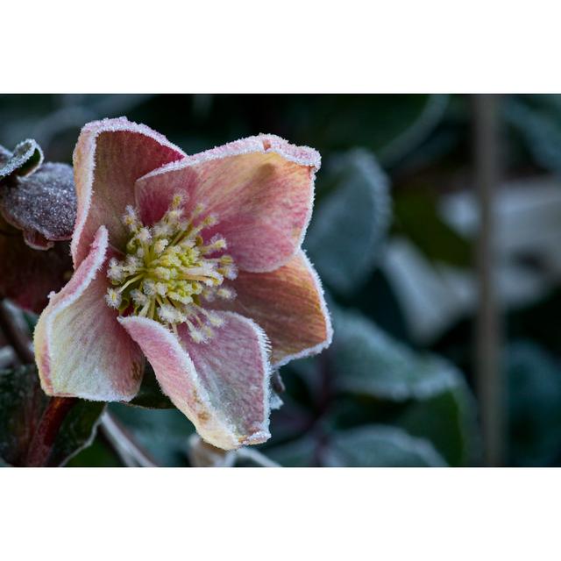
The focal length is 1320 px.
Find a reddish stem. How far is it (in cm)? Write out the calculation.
Pixel: (48, 430)
Endpoints: (30, 466), (65, 397)
Apparent span = sqrt((65 - 30)^2 + (466 - 397)^2) = 77 px
Actual span ≈ 1.5 cm
Distance from the camera = focal length * actual span / apparent span = 1320 * 1.5 / 77 = 25.7 cm
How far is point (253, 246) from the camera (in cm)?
26.0
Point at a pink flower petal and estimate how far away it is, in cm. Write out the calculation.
Pixel: (244, 196)
Endpoints: (138, 181), (310, 205)
Apparent span = sqrt((310 - 138)^2 + (205 - 181)^2) = 174 px
Actual span ≈ 3.3 cm
Distance from the camera = focal length * actual span / apparent span = 1320 * 3.3 / 174 = 25.0 cm
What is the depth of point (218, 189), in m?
0.255
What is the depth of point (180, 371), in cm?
23.6
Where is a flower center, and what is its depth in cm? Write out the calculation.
Pixel: (172, 272)
Endpoints: (131, 207), (203, 340)
Apparent span = sqrt((203 - 131)^2 + (340 - 207)^2) = 151 px
Actual span ≈ 3.0 cm
Distance from the camera = focal length * actual span / apparent span = 1320 * 3.0 / 151 = 26.2 cm
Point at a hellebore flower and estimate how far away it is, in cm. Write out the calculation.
Pixel: (187, 278)
Endpoints: (173, 401), (200, 154)
Apparent span = sqrt((200 - 173)^2 + (401 - 154)^2) = 248 px
Actual span ≈ 4.8 cm
Distance from the camera = focal length * actual span / apparent span = 1320 * 4.8 / 248 = 25.5 cm
